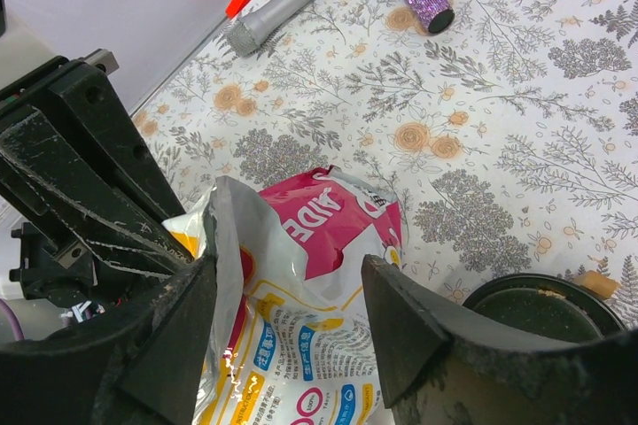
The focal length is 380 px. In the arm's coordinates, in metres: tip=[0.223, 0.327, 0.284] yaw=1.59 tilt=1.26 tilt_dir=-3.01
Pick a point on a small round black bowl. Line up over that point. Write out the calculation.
Small round black bowl: at (532, 301)
Spot straight below the gripper: (385, 325)
Error right in the image ≈ 0.132 m
Error up in the image ≈ 0.013 m
Image right, in the arm's axes = (cos(yaw), sin(yaw)) = (cos(1.59), sin(1.59)) = (-0.019, 1.000)
Image up, in the arm's axes = (-sin(yaw), cos(yaw)) = (-1.000, -0.019)
Move = error right · image right + error up · image up = 0.132 · (-0.019, 1.000) + 0.013 · (-1.000, -0.019) = (-0.016, 0.132) m
New position = tip + move = (0.223, 0.327) + (-0.016, 0.132) = (0.207, 0.459) m
Distance to move = √((-0.016)² + 0.132²) = 0.133 m
Lined up to begin with (within 0.02 m)? 0.133 ≥ 0.02, so no
